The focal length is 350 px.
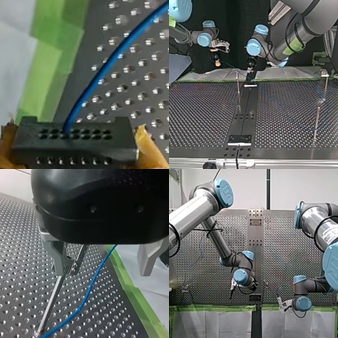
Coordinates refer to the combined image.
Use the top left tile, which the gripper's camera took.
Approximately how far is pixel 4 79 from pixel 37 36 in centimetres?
6.5

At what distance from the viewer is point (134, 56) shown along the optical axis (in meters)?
0.314

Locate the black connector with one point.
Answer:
(74, 137)

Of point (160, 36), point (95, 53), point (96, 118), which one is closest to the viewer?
point (160, 36)

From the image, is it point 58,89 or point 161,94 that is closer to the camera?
point 161,94

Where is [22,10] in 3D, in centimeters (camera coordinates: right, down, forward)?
(-6.0, -7.1, 33.6)

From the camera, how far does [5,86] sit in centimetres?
37.1

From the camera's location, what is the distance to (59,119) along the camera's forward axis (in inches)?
14.16

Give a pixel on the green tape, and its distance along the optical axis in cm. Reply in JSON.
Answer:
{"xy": [54, 45], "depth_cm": 33.5}

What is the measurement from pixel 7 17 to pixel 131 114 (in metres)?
0.154

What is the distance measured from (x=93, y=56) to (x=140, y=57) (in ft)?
0.145

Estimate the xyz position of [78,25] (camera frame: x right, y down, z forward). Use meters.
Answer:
(-0.006, -0.054, 0.322)

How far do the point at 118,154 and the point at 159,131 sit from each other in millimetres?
221

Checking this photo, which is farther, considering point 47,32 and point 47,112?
point 47,112

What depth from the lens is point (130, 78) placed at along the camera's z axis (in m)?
0.322

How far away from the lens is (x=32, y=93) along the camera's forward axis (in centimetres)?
36.0

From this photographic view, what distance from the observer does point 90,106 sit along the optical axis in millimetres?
343

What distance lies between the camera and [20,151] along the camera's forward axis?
0.387ft

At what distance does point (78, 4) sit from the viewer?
12.44 inches
